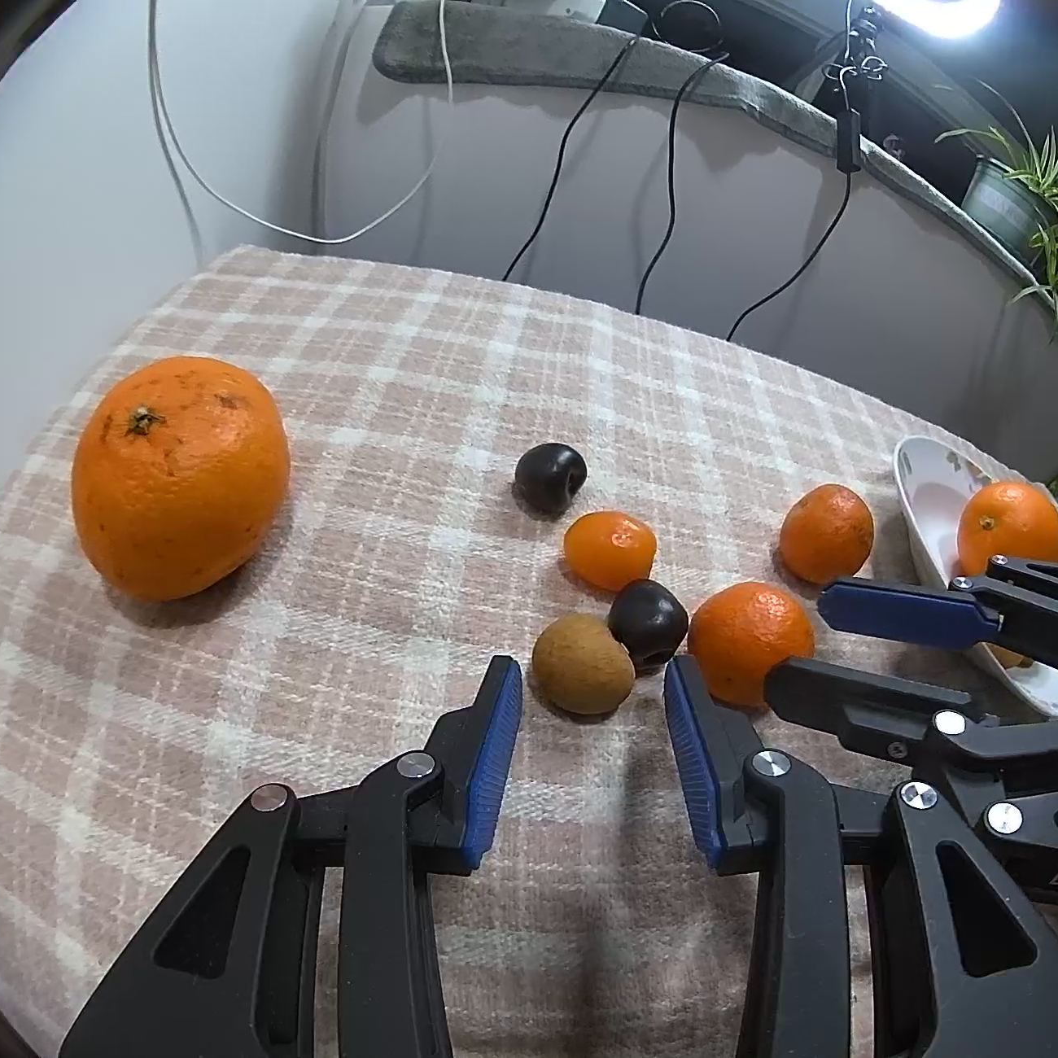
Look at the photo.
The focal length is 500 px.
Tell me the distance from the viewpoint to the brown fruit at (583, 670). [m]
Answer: I'd estimate 0.119 m.
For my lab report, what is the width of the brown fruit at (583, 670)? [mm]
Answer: Roughly 23 mm.
